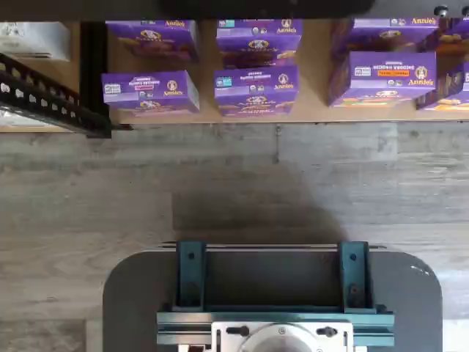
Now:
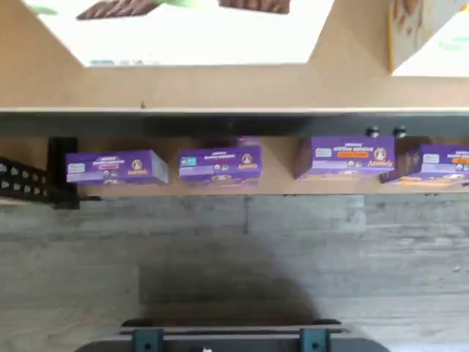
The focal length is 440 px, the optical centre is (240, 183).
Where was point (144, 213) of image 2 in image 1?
[175, 143]
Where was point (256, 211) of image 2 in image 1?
[287, 140]
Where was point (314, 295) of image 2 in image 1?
[343, 223]
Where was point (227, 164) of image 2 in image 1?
[263, 85]
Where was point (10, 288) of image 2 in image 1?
[48, 214]
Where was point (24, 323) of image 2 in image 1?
[63, 247]
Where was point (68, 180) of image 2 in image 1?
[105, 101]
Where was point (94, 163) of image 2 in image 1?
[129, 84]
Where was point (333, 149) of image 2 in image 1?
[372, 67]
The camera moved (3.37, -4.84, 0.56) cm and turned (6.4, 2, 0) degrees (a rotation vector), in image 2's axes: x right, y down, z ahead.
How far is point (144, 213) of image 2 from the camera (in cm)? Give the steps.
In image 1: (175, 143)
Lens distortion: small
Corrected for the turn = (175, 143) rotated by (-6.4, -2, 0) degrees = (159, 192)
Shift in y = 192 − 213 = -21 px
Pixels from centre = 192 − 183 = 9 px
Depth = (focal length × move down − pixels from centre × move ahead) / shift = (440 × (-4.84) − 9 × 0.56) / (-21) = (-2129.6 − 5.04) / (-21) = -2134.64 / (-21) = 101.6 cm
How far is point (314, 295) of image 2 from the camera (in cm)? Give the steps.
In image 1: (343, 223)
Lens distortion: small
Corrected for the turn = (343, 223) rotated by (-6.4, -2, 0) degrees = (328, 273)
Shift in y = 273 − 295 = -22 px
Pixels from centre = 273 − 183 = 90 px
Depth = (focal length × move down − pixels from centre × move ahead) / shift = (440 × (-4.84) − 90 × 0.56) / (-22) = (-2129.6 − 50.4) / (-22) = -2180 / (-22) = 99.1 cm
